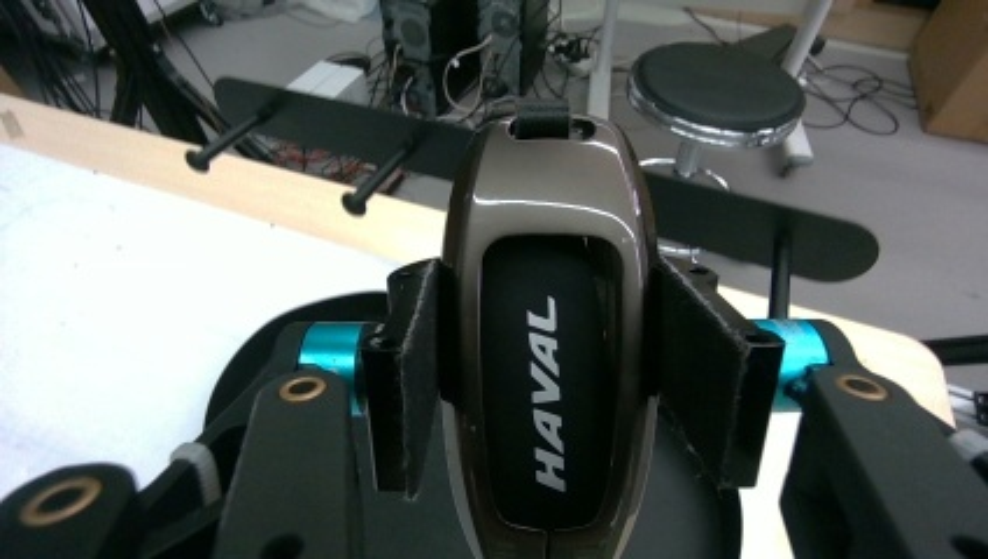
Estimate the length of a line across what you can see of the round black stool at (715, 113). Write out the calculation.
True size ≈ 29.4 cm
Edge pixels: (629, 90), (789, 133)
Size in the image = √((789 - 629)² + (133 - 90)²) = 166 px
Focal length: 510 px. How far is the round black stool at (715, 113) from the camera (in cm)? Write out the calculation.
Depth = focal length · true size / size in the image = 510 · 29.4 / 166 = 90.3 cm
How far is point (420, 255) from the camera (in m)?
0.420
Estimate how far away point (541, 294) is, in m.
0.085
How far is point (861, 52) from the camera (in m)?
2.142
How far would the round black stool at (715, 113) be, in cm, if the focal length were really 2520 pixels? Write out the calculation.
Depth = focal length · true size / size in the image = 2520 · 29.4 / 166 = 446.3 cm
